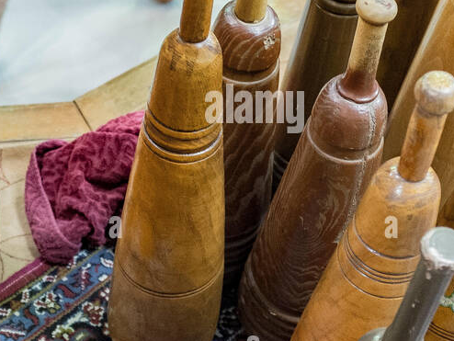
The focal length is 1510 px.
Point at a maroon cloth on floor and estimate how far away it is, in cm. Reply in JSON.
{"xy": [79, 187], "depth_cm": 225.0}
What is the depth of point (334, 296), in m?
1.818
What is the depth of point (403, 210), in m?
1.721
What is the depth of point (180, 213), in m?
1.880
